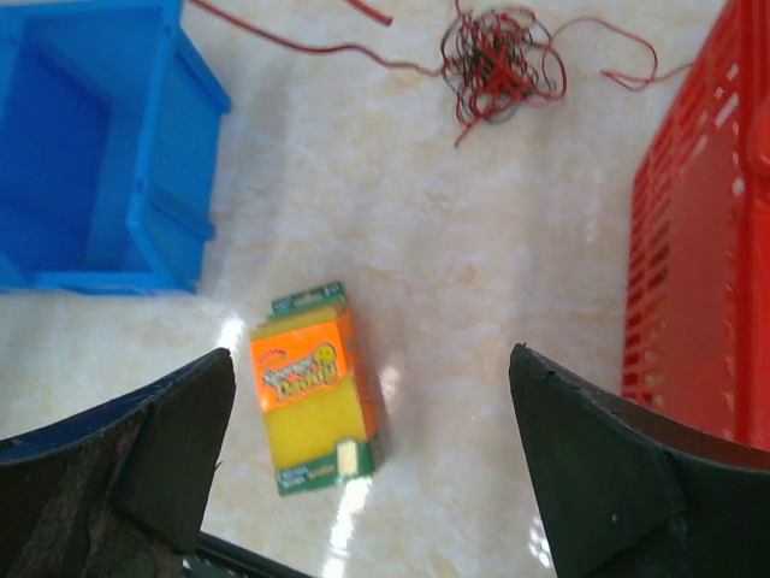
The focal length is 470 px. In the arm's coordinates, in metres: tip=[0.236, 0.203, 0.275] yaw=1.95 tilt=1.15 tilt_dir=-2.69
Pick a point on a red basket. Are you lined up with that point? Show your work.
Red basket: pixel (696, 360)
Spot straight below the gripper: (424, 399)
Gap right in the image ≈ 0.135 m
Gap up in the image ≈ 0.007 m
Image right, in the arm's axes = (cos(yaw), sin(yaw)) = (cos(1.95), sin(1.95)) = (-0.370, 0.929)
Image up, in the arm's axes = (-sin(yaw), cos(yaw)) = (-0.929, -0.370)
Move = gap right · image right + gap up · image up = 0.135 · (-0.370, 0.929) + 0.007 · (-0.929, -0.370) = (-0.056, 0.123) m
Goal = tip + move = (0.236, 0.203) + (-0.056, 0.123) = (0.180, 0.326) m
Length of the move = √((-0.056)² + 0.123²) = 0.135 m
Lined up (within 0.02 m)? 0.135 ≥ 0.02, so no
